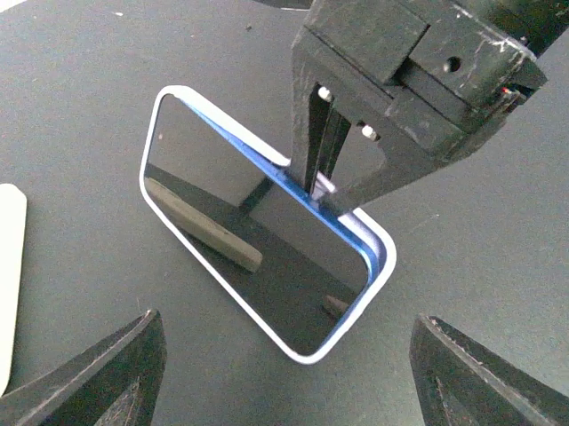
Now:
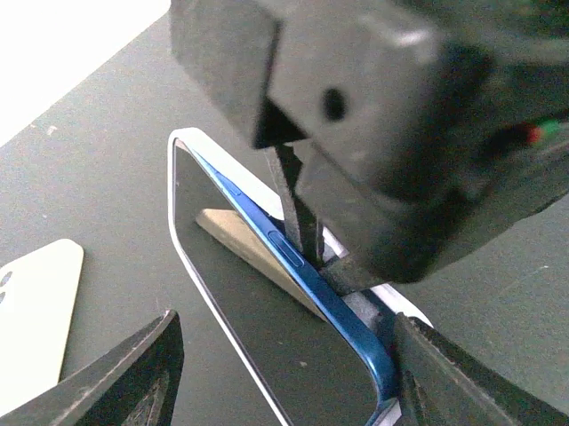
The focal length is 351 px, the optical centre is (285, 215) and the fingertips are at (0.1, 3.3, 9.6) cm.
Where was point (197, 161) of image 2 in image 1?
[197, 115]
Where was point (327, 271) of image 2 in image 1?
[327, 199]
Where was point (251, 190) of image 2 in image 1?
[252, 143]
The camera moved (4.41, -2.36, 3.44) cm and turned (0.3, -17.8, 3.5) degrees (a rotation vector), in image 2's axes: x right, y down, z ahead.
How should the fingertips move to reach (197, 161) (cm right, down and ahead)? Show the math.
Same point in image 1: (197, 115)
Lens distortion: small
Without the rotation = (197, 115) rotated by (-0.3, 17.8, -3.5) degrees = (302, 122)
Disparity in x = 302 - 197 = 105 px
Pixels from centre = 302 - 285 = 17 px
Depth = (focal length · move right - pixels from centre · move ahead) / disparity = (351 · 4.41 - 17 · 3.44) / 105 = (1547.91 - 58.48) / 105 = 1489.43 / 105 = 14.2 cm
Right of the camera = (x - centre x) · depth / focal length = (197 - 285) · 14.2 / 351 = -3.6 cm
Down from the camera = (y - centre y) · depth / focal length = (161 - 215) · 14.2 / 351 = -2.2 cm
From the fingertips = (right, down, depth) - fingertips = (-3.6, -2.2, 14.2) - (0.1, 3.3, 9.6) = (-3.7, -5.5, 4.6) cm
Would closing now pinch that exact spot? no
